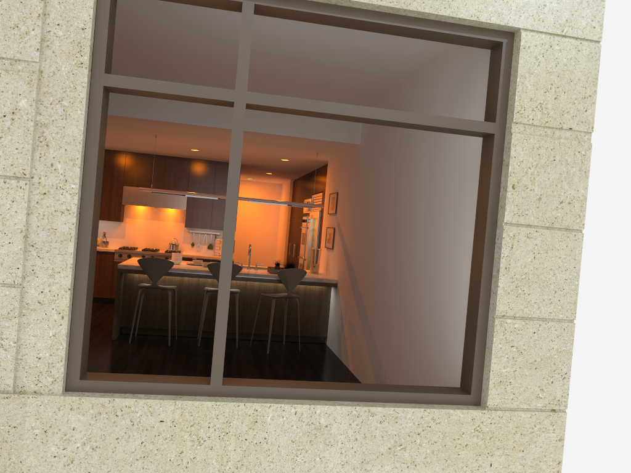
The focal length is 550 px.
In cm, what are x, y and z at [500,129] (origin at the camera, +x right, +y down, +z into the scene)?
(108, -63, 319)

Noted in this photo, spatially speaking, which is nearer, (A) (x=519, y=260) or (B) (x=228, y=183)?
(B) (x=228, y=183)

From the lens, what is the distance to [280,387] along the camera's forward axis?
3.04 meters

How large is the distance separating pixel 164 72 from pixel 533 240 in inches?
160

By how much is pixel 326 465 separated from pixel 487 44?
2.59m

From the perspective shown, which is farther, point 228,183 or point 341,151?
point 341,151

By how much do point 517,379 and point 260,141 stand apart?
466 cm

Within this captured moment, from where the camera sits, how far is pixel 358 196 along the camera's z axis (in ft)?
20.9

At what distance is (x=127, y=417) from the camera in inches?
111

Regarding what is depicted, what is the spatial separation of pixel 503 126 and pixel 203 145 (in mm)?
5320

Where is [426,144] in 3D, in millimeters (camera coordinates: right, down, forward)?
(895, -746, 4423)

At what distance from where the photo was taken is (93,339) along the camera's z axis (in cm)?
651

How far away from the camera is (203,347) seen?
662 centimetres

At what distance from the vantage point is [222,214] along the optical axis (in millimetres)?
9705

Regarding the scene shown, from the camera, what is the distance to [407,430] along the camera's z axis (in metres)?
3.07

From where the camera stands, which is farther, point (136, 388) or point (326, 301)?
point (326, 301)

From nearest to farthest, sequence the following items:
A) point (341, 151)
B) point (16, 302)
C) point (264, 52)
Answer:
point (16, 302) → point (264, 52) → point (341, 151)

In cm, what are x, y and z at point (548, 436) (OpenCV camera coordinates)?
(138, 118, 322)

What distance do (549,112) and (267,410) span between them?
232 cm

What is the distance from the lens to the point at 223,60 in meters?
4.96

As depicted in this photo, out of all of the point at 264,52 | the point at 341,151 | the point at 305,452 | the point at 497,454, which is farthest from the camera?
the point at 341,151

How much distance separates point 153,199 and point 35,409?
277 inches

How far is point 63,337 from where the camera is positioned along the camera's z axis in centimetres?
279
